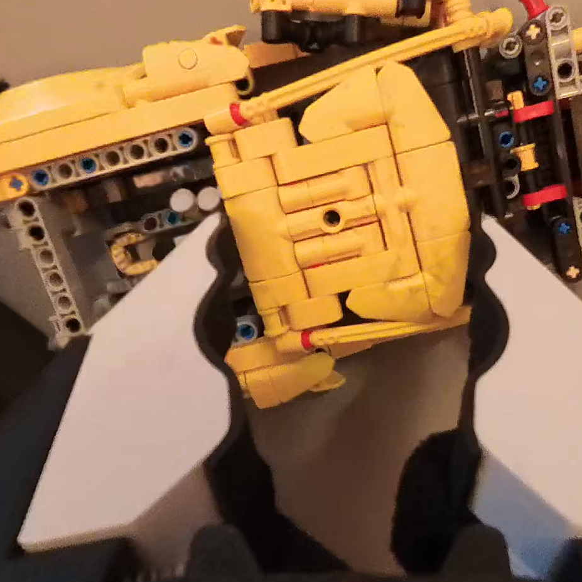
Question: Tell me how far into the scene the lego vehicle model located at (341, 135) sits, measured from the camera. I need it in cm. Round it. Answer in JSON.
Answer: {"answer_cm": 13}

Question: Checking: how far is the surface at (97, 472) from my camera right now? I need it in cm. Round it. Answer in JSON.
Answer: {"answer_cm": 7}

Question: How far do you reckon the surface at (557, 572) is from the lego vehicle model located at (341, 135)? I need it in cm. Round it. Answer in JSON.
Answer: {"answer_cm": 10}

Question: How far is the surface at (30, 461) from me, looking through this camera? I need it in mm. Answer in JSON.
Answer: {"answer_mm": 75}

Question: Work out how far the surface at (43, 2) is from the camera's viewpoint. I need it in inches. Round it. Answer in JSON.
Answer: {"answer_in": 8}

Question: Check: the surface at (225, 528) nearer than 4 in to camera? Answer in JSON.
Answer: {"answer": true}

